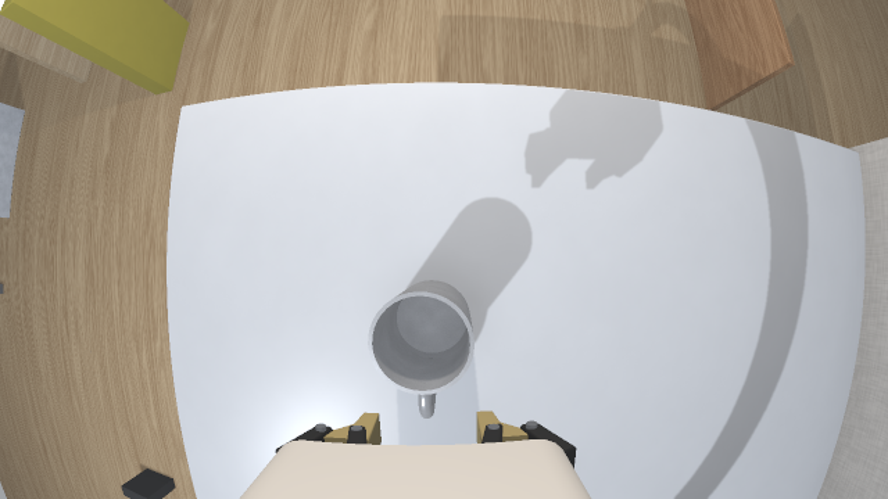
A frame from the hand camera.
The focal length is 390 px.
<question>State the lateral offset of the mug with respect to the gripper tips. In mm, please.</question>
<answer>13mm to the left.</answer>
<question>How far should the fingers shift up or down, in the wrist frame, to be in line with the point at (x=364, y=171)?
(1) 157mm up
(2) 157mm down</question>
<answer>1</answer>
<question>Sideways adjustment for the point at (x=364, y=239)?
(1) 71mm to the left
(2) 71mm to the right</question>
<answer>1</answer>
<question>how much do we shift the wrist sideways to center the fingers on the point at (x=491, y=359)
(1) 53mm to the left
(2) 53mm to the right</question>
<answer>2</answer>
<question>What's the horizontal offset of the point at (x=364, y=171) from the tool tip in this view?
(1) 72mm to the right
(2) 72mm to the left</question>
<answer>2</answer>
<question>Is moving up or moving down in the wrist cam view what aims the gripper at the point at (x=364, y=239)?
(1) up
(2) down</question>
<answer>1</answer>
